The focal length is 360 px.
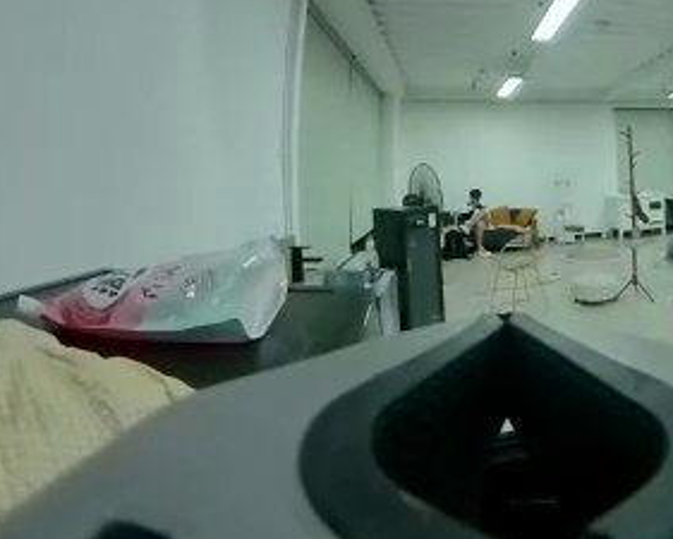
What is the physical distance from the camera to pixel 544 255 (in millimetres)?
4443

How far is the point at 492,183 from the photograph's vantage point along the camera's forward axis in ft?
15.777

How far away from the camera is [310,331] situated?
40.5 centimetres

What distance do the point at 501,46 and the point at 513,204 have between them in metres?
2.354

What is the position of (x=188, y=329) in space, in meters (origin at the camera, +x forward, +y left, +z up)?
(0.348, 0.129, -0.055)

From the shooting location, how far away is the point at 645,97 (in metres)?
3.513

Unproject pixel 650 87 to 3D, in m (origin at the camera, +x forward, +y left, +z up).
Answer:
(3.184, -4.131, 2.285)

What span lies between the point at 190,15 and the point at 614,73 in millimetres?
5126

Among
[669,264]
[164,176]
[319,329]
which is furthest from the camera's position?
[669,264]

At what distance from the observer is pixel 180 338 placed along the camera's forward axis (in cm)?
35.6

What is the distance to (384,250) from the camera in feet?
9.513

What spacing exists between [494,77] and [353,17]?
247.5cm

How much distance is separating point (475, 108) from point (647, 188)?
118.24 inches

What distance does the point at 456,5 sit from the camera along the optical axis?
252.5 cm

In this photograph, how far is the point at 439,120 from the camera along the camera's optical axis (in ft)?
15.880

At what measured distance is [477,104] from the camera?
14.956 feet

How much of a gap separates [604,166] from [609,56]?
1741 millimetres

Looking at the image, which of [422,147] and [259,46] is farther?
[422,147]

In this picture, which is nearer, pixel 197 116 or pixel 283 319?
pixel 283 319

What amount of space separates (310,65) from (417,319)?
80.88 inches

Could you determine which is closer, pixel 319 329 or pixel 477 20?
pixel 319 329

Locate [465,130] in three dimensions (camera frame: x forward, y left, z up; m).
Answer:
(4.726, -1.773, 1.955)

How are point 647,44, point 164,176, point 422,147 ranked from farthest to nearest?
1. point 422,147
2. point 647,44
3. point 164,176
